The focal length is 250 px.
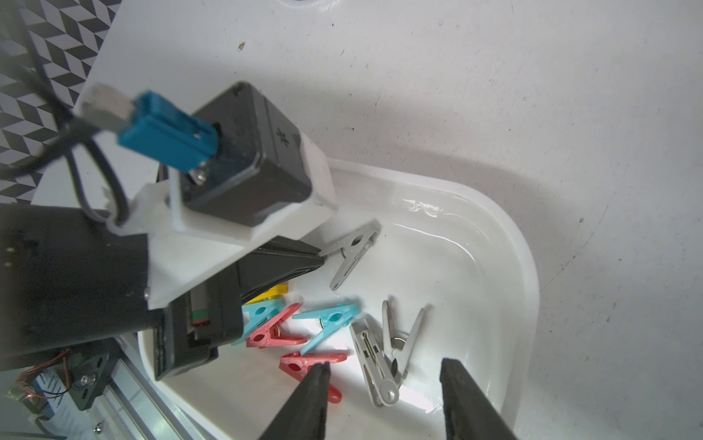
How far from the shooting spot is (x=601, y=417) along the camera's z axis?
0.466ft

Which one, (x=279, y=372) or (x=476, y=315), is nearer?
(x=476, y=315)

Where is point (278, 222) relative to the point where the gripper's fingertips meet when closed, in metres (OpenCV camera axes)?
(-0.037, -0.052, 0.000)

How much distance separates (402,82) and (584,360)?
22.8 centimetres

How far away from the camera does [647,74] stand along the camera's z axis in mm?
164

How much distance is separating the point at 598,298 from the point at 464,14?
22.6 cm

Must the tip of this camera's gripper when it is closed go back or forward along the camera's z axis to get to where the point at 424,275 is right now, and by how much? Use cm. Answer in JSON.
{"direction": "forward", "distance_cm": 8.8}

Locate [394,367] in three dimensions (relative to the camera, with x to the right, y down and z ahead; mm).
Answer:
(23, 93, 174)

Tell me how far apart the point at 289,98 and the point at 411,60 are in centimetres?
12.5

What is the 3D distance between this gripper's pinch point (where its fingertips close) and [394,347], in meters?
0.091

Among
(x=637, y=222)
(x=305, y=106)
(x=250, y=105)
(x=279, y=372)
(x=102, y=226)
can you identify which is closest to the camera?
(x=250, y=105)

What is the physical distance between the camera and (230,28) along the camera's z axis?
0.299m

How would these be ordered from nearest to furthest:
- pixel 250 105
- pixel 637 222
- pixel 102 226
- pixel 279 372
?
1. pixel 250 105
2. pixel 102 226
3. pixel 637 222
4. pixel 279 372

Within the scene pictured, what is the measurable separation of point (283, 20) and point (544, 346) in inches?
14.56

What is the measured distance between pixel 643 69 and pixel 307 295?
11.16 inches

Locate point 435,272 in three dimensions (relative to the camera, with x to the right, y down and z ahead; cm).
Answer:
(5.3, 3.1, 18.0)

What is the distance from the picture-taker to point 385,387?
17.1 cm

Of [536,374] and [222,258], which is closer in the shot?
[222,258]

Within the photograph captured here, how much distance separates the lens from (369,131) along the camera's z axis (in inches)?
8.53

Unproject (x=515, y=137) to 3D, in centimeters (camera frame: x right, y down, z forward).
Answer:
(11.3, -6.1, 18.1)

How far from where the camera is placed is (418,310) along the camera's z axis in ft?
0.589

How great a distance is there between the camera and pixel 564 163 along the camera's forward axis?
6.67 inches

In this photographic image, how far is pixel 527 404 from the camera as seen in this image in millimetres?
152

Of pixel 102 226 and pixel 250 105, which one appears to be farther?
pixel 102 226

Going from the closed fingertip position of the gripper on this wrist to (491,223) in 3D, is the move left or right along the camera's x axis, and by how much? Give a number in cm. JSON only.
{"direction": "right", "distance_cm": 6.2}

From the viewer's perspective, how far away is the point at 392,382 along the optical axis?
0.562 ft

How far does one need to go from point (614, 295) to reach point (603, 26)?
178 mm
